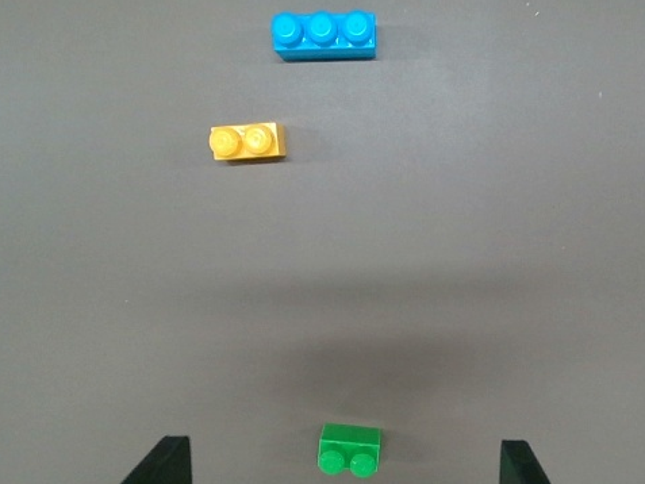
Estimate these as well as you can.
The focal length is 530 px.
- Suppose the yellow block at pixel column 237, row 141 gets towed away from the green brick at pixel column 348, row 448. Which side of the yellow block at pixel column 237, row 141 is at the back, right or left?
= right
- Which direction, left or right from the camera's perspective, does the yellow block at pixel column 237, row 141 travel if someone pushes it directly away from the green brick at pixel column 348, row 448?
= left
